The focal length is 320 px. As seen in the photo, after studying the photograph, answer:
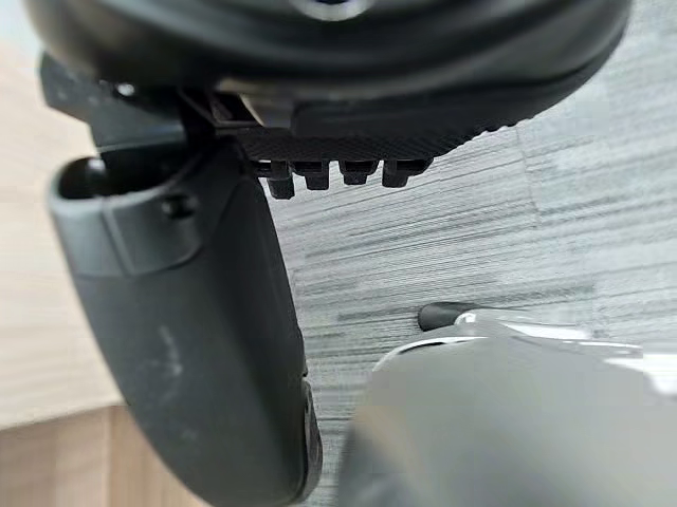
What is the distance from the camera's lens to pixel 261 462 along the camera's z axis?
0.073 metres

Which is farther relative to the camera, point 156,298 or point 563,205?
point 563,205

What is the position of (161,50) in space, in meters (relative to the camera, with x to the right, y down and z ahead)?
(-0.025, -0.028, 0.043)

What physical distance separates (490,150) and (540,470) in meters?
0.576

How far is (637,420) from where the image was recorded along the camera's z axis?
0.140m

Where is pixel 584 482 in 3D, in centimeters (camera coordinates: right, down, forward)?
(9.1, 8.6, 11.9)

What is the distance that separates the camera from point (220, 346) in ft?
0.202

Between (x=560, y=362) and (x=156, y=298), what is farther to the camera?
(x=560, y=362)

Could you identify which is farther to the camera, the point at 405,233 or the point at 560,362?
the point at 405,233

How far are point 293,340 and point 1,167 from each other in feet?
1.641

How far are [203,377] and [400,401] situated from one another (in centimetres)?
12.1

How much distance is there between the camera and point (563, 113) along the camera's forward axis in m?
0.553

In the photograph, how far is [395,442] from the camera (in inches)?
5.53

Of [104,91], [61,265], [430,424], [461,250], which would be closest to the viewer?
[104,91]

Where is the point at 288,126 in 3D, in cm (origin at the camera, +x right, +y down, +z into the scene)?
(-1.1, -2.5, 6.2)

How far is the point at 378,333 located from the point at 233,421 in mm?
563

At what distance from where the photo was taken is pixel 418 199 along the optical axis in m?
0.625

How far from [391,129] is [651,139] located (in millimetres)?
664

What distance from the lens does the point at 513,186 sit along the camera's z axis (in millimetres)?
565

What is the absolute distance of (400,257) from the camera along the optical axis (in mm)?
619

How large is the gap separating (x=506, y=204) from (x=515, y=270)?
0.389 feet

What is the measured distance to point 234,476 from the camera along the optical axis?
0.073 meters

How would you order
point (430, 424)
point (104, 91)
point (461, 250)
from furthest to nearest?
point (461, 250), point (430, 424), point (104, 91)
